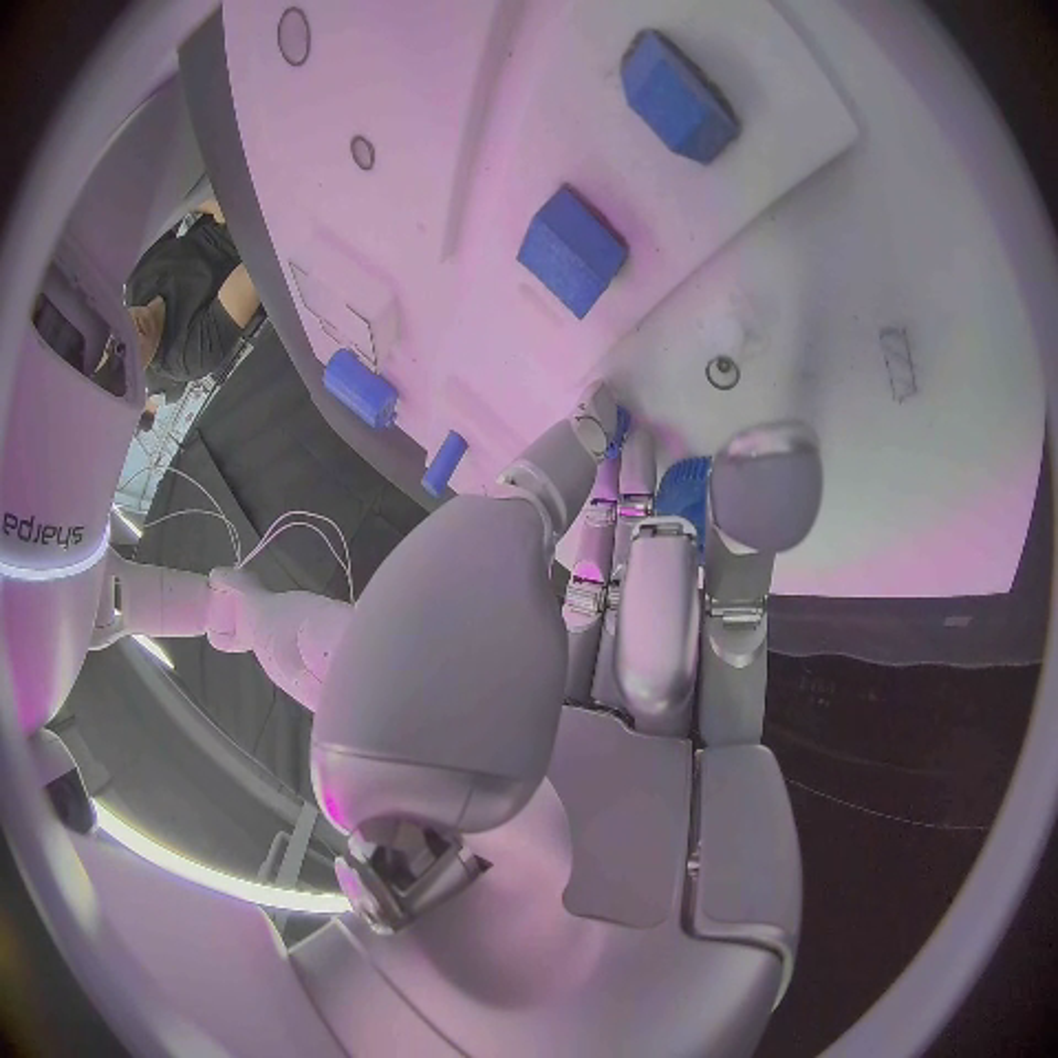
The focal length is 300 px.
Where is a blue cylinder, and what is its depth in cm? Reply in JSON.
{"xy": [353, 384], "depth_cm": 20.5}
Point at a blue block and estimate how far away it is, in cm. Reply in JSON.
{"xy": [567, 243], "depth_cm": 5.5}
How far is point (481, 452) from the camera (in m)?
0.210
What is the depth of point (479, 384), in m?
0.160
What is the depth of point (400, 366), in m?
0.189
